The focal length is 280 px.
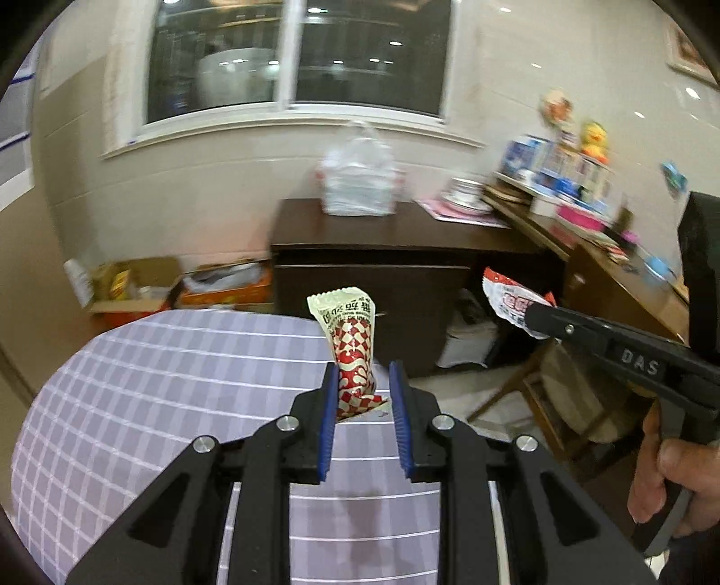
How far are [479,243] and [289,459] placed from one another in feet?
2.83

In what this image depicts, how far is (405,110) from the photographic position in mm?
931

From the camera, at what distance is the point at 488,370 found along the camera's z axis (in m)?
1.21

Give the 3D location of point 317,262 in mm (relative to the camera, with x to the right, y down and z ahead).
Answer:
(-117, -98, 709)

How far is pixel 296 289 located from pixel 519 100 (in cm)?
120.4

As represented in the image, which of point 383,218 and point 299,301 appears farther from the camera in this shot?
point 383,218

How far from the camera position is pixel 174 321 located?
0.32 meters

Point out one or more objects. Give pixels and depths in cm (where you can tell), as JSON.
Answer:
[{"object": "cluttered wooden desk", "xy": [608, 261]}, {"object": "white plastic bag", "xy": [358, 176], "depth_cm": 77.6}, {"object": "dark wooden cabinet", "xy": [383, 252], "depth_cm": 74.0}, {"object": "lilac checked cloth", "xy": [158, 383], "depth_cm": 24.3}, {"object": "red-and-cream checkered snack wrapper", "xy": [349, 333], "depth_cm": 13.7}]

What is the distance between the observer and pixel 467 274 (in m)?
0.79

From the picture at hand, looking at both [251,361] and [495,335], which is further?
[495,335]

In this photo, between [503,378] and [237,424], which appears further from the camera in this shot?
[503,378]

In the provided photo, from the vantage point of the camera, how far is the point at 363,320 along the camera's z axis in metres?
0.14

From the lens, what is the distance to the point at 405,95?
2.921 feet

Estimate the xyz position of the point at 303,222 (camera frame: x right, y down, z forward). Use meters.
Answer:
(-0.174, -0.230, 0.783)

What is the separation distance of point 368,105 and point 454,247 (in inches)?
26.92

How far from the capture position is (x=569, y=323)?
12.9cm

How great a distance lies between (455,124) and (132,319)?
1.58m

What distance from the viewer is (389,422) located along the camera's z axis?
252 millimetres
